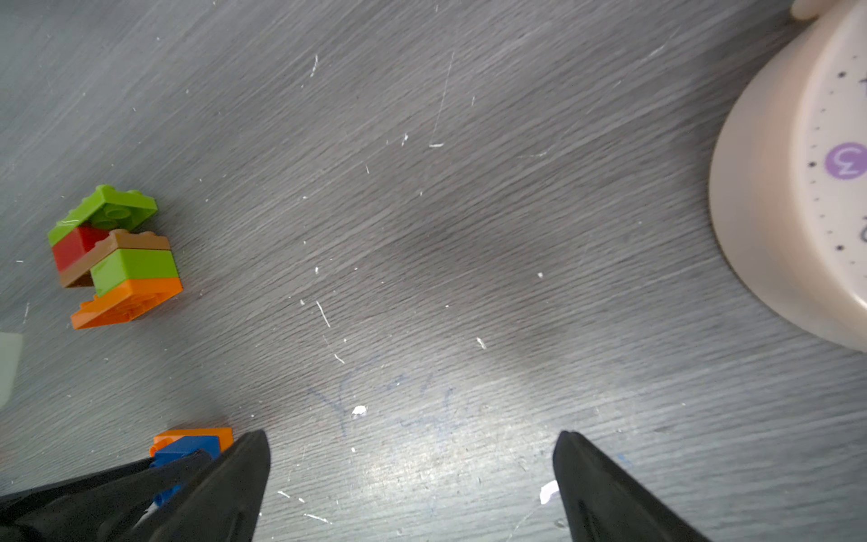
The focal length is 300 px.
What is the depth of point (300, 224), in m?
0.185
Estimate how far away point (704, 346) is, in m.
0.125
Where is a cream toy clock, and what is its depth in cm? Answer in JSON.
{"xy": [772, 172], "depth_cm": 9.7}
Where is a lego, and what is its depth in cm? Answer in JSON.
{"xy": [113, 209], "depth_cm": 20.0}
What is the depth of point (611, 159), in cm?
13.2
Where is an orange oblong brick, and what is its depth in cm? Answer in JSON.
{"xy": [137, 294], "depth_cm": 19.2}
